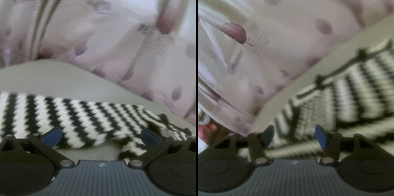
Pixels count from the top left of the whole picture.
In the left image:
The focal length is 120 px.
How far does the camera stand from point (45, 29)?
453 mm

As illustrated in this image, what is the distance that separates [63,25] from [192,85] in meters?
0.716

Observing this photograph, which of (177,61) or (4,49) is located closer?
(177,61)

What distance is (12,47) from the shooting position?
0.547 metres

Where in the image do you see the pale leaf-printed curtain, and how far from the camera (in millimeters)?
[119, 45], 504 millimeters

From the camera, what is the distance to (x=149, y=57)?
0.461m

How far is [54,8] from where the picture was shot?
1.302 feet

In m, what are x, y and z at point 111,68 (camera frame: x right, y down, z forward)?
(0.064, -0.140, 0.556)

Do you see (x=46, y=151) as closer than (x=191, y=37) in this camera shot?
Yes

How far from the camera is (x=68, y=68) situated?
0.555m

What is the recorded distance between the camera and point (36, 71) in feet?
1.380

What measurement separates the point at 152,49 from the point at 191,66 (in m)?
0.245

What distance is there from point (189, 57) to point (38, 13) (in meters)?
0.772

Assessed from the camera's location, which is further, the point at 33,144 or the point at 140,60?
the point at 140,60

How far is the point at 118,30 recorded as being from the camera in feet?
1.561

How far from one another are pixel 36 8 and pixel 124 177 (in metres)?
0.672

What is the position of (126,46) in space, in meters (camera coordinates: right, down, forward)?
(0.126, -0.236, 0.498)

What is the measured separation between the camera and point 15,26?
1.591ft
